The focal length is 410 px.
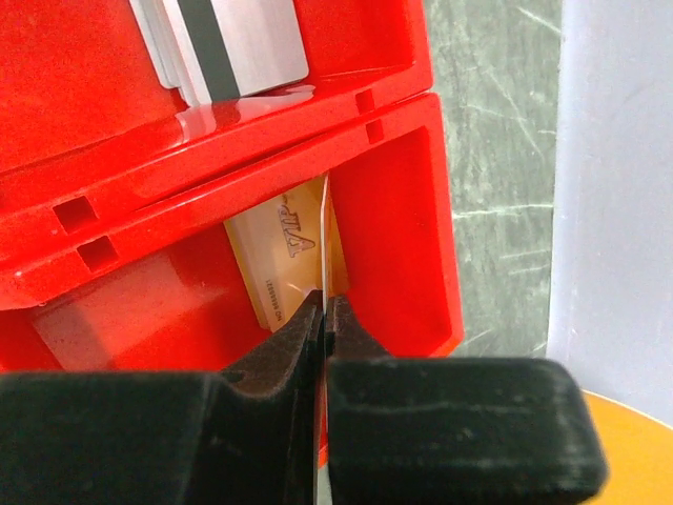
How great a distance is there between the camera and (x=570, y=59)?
0.351 meters

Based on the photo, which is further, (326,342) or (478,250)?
(478,250)

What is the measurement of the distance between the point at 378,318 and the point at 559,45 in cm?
28.8

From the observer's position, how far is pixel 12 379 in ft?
0.110

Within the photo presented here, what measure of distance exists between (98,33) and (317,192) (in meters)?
0.109

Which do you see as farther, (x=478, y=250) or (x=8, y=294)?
(x=478, y=250)

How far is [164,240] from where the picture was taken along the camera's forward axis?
0.343ft

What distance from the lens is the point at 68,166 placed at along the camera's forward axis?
0.127m

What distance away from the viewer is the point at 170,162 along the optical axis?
102mm

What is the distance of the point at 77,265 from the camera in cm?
9.3

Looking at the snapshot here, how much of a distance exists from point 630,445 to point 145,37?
30.1cm

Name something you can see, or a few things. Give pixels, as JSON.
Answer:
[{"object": "thin credit card", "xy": [328, 237]}]

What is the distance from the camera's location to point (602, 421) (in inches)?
9.22

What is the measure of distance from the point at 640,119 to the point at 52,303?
1.380 ft

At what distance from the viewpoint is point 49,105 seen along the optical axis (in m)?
0.143

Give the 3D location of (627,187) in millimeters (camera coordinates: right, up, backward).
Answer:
(252, 55, -365)

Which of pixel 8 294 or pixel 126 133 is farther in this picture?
pixel 126 133

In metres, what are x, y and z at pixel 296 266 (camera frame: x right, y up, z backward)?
(-0.025, -0.009, -0.213)
